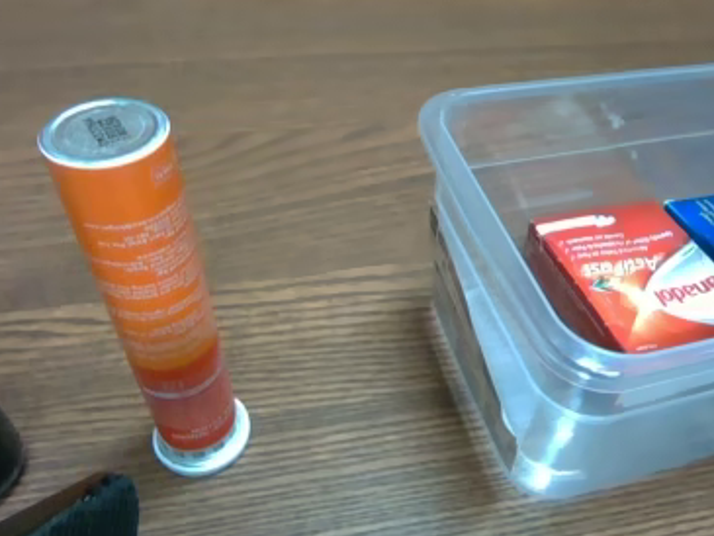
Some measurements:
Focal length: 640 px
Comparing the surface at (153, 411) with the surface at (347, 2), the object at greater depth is the surface at (347, 2).
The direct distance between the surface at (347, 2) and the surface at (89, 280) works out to 320mm.
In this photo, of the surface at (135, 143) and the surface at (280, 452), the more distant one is the surface at (280, 452).
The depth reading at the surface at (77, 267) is 309mm.
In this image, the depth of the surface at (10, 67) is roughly 431mm.
